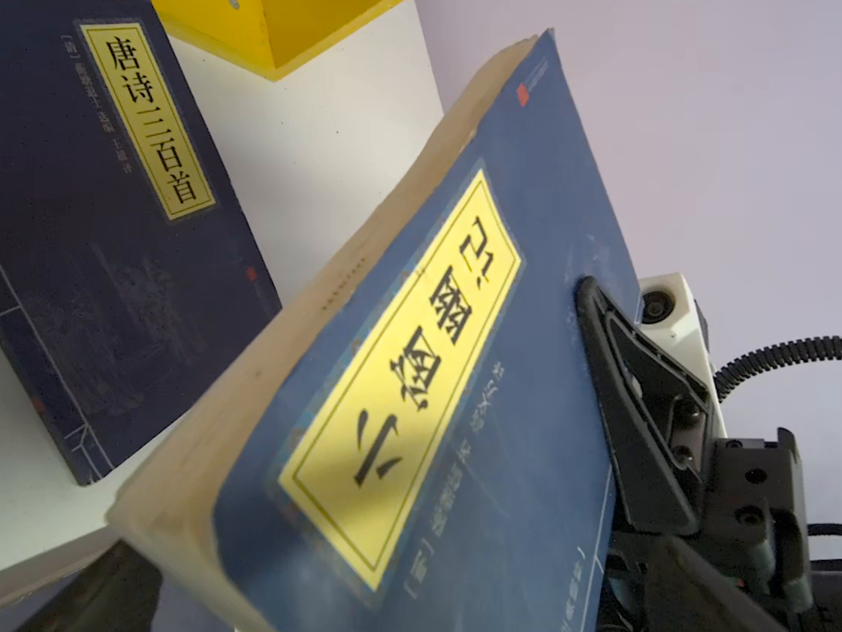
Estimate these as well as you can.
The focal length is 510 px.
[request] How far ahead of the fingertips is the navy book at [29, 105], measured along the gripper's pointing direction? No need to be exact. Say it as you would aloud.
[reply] Sixteen centimetres
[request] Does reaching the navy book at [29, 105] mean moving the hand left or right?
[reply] Left
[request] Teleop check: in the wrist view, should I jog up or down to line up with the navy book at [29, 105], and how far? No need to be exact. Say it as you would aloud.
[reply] Five centimetres up
